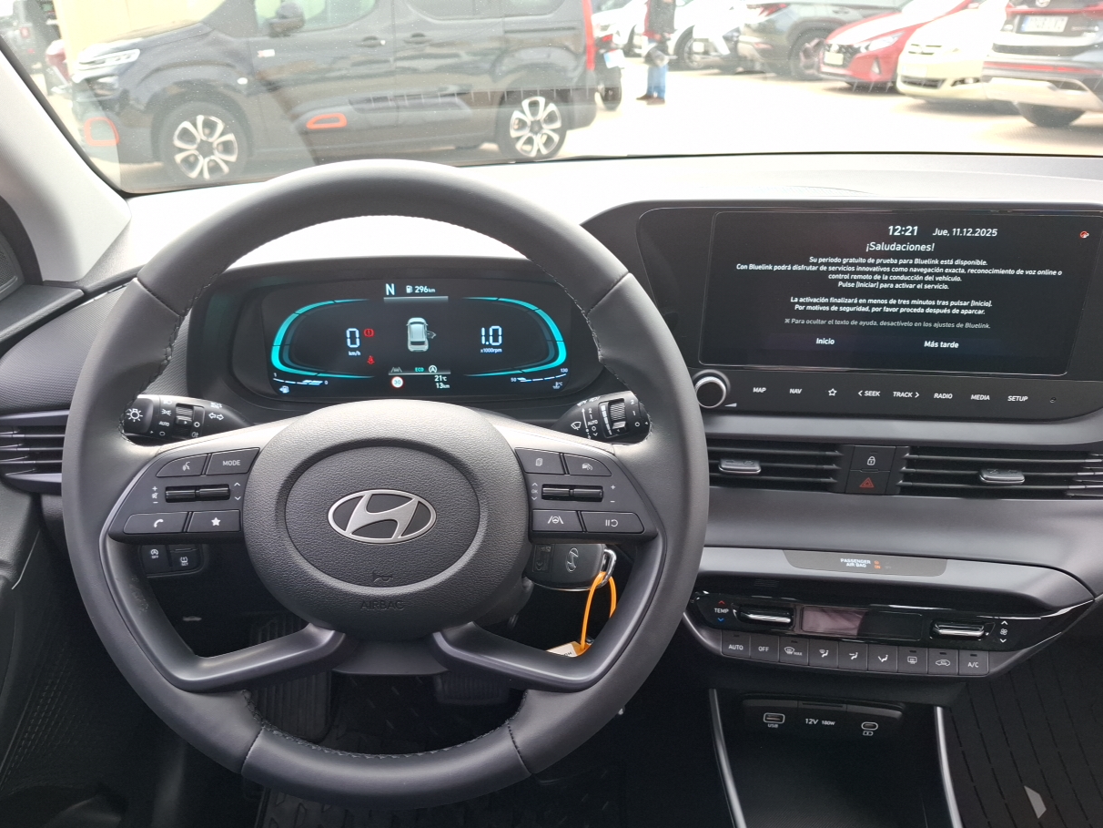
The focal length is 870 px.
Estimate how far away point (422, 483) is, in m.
0.475
